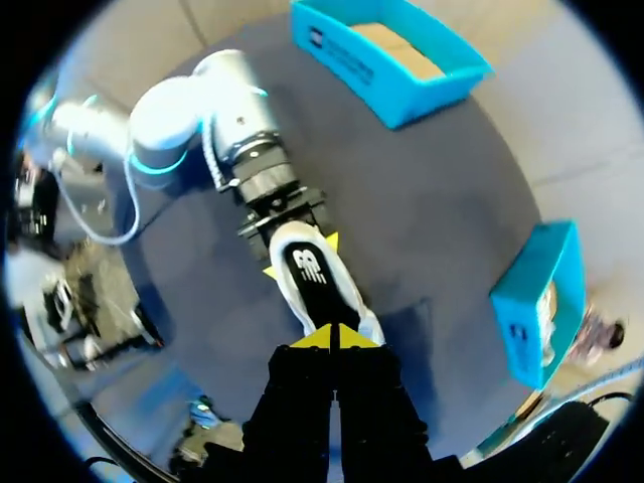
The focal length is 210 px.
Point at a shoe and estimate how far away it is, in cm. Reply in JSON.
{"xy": [316, 284], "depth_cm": 30.7}
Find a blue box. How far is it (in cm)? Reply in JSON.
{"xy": [398, 98], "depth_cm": 27.4}
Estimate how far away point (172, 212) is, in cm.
32.1
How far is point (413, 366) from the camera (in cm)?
36.0
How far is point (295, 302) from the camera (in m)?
0.26
